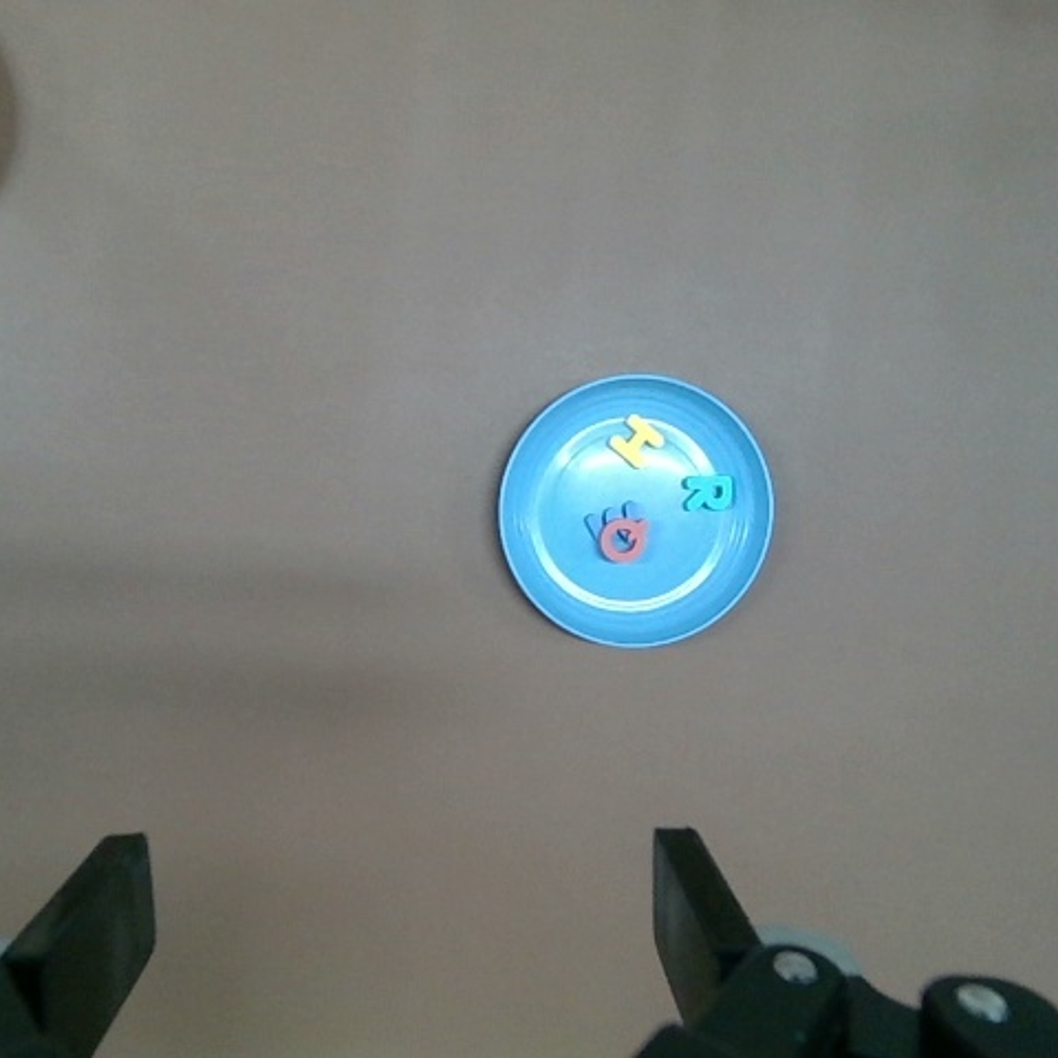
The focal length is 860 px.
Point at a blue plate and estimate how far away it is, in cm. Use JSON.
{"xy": [635, 490], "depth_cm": 63.3}
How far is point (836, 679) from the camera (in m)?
0.647
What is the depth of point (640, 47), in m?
0.614
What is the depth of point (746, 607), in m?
0.644
